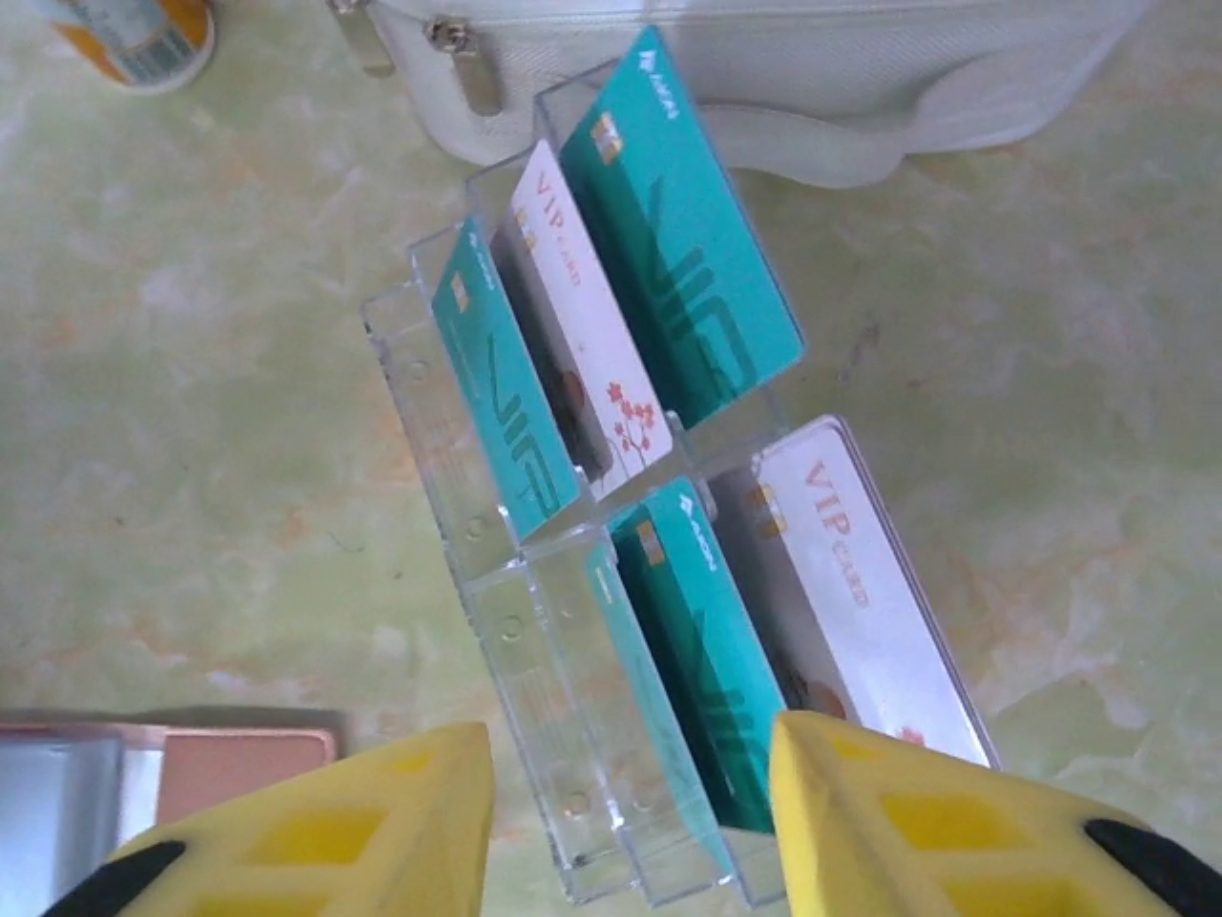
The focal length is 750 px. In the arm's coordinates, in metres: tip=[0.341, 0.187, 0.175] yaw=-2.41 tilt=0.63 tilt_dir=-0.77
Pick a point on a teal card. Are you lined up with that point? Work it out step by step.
Teal card: at (516, 425)
Going straight down, the gripper lands at: (651, 677)
Error right in the image ≈ -0.036 m
Error up in the image ≈ 0.070 m
Image right, in the arm's axes = (cos(yaw), sin(yaw)) = (cos(-2.41), sin(-2.41)) = (-0.744, -0.668)
Image up, in the arm's axes = (-sin(yaw), cos(yaw)) = (0.668, -0.744)
Move = error right × image right + error up × image up = -0.036 × (-0.744, -0.668) + 0.070 × (0.668, -0.744) = (0.074, -0.028) m
New position = tip + move = (0.341, 0.187) + (0.074, -0.028) = (0.415, 0.159) m
Length of the move = √(0.074² + (-0.028)²) = 0.079 m
Lined up (within 0.02 m)? 0.079 ≥ 0.02, so no
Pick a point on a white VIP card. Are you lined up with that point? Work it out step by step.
White VIP card: at (596, 381)
Going straight down, the gripper lands at: (651, 677)
Error right in the image ≈ -0.011 m
Error up in the image ≈ 0.074 m
Image right, in the arm's axes = (cos(yaw), sin(yaw)) = (cos(-2.41), sin(-2.41)) = (-0.744, -0.668)
Image up, in the arm's axes = (-sin(yaw), cos(yaw)) = (0.668, -0.744)
Move = error right × image right + error up × image up = -0.011 × (-0.744, -0.668) + 0.074 × (0.668, -0.744) = (0.058, -0.048) m
New position = tip + move = (0.341, 0.187) + (0.058, -0.048) = (0.399, 0.139) m
Length of the move = √(0.058² + (-0.048)²) = 0.075 m
Lined up (within 0.02 m)? 0.075 ≥ 0.02, so no
